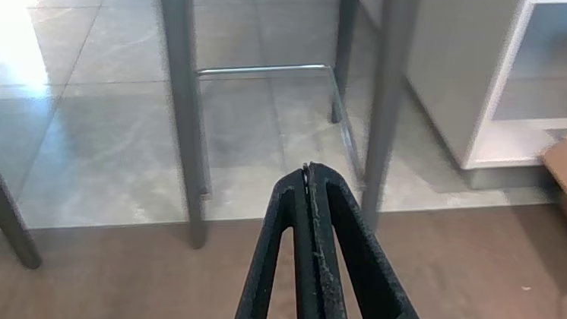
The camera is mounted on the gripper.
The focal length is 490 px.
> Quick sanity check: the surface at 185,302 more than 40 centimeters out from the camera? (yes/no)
Yes
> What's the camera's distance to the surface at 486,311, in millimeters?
Roughly 892 millimeters.
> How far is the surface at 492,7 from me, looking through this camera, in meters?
0.932 meters or so.
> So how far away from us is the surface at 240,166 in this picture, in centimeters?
Close to 119.8 centimeters.
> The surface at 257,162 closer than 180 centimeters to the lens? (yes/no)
Yes
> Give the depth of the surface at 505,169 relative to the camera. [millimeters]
It's about 1156 millimeters away.
